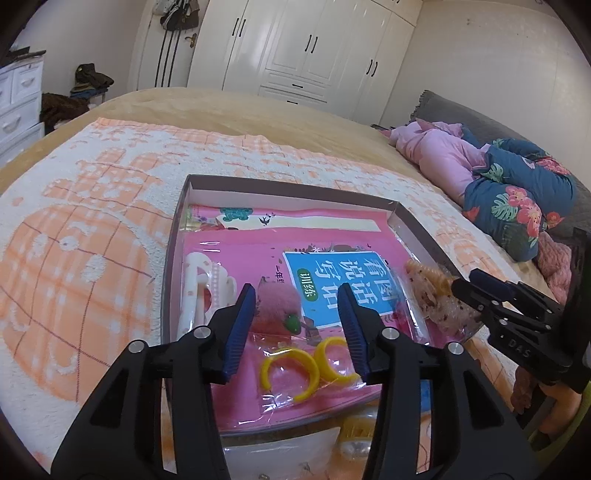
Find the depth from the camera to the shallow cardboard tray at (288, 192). Approximately 10.5in.
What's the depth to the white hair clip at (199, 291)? Approximately 5.2in.
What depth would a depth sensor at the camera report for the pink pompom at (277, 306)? Approximately 5.5in.
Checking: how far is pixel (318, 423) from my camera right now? Approximately 3.4in.
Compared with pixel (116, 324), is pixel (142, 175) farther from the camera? Yes.
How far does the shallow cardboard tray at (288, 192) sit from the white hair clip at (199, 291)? Approximately 6.6in.
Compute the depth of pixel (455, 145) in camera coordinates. Approximately 27.8in.
